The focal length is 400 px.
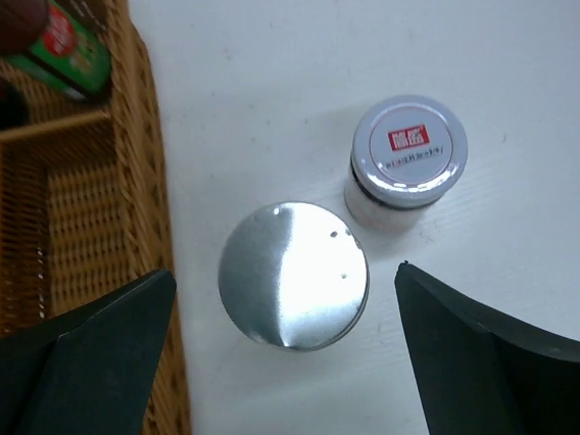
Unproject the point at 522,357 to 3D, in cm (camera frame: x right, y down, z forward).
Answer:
(3.9, 2.3, 6.5)

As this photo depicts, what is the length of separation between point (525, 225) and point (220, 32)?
0.295 metres

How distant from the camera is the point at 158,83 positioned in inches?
13.58

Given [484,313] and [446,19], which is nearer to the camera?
[484,313]

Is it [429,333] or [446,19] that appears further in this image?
[446,19]

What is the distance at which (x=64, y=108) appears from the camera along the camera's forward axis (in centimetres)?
33.7

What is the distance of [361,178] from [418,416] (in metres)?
0.172

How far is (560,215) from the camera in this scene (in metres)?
0.292

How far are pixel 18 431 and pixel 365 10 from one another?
0.368 metres

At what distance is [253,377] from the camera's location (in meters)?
0.285

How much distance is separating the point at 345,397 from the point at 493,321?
0.213 m

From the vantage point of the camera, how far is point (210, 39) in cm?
35.1

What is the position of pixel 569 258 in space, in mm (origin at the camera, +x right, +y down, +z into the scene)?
(203, 30, 285)

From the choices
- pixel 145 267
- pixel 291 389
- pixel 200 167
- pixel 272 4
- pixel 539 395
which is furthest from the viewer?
pixel 272 4

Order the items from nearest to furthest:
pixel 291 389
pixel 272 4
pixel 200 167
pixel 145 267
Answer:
pixel 145 267 → pixel 291 389 → pixel 200 167 → pixel 272 4

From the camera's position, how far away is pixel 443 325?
0.100 meters

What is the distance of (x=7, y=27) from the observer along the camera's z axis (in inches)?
9.37

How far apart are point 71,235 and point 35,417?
271 millimetres

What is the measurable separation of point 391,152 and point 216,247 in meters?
0.155

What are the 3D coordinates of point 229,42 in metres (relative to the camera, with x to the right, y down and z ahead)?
(-0.052, -0.151, 0.349)

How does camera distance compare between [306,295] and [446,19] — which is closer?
[306,295]

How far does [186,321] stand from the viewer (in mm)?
298

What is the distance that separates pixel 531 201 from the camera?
296 mm
